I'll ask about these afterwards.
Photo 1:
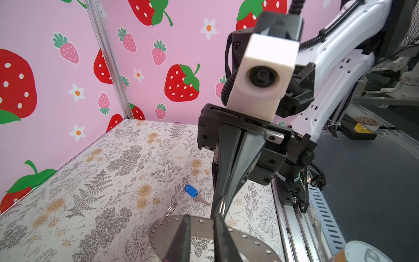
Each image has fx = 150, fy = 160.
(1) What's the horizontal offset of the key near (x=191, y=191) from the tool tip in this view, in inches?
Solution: left 1.2 inches
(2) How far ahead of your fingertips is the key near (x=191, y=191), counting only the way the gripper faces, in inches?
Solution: 10.1 inches
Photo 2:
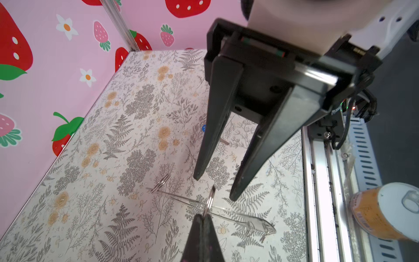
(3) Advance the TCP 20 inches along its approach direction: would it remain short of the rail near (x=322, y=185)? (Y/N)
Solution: N
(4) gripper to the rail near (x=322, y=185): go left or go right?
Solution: right
